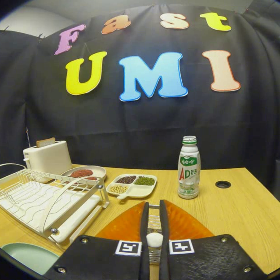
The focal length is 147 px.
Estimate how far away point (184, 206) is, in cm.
35.8
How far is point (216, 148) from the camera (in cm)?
68.7
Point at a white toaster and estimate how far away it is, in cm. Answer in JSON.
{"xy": [47, 157], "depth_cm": 47.8}
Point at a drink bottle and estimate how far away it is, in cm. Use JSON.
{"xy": [188, 168], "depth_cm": 36.9}
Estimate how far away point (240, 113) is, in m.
0.631
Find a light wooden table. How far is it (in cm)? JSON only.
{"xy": [250, 219], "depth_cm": 24.7}
